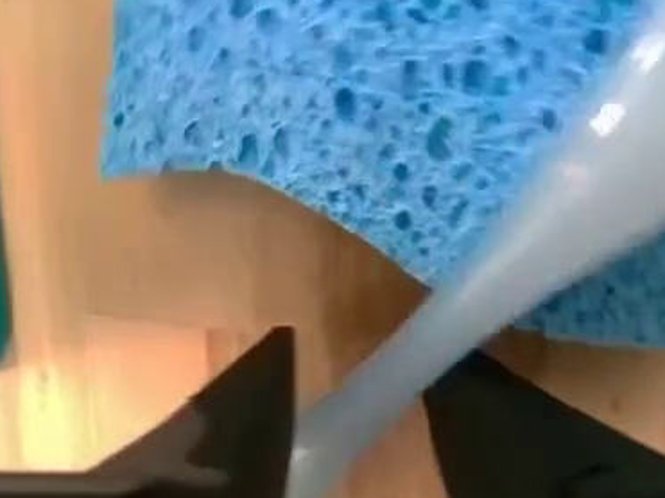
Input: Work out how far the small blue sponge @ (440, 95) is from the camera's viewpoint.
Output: 82 mm from the camera.
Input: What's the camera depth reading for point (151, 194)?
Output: Point (151, 194) sits about 114 mm away.
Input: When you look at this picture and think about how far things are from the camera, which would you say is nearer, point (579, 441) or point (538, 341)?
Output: Pretty sure it's point (579, 441).
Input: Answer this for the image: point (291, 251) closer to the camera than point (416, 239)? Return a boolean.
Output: False
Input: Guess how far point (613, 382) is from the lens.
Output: About 95 mm.
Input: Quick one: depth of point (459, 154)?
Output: 83 mm or so.
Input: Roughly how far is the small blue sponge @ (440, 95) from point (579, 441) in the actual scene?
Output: That's roughly 48 mm.
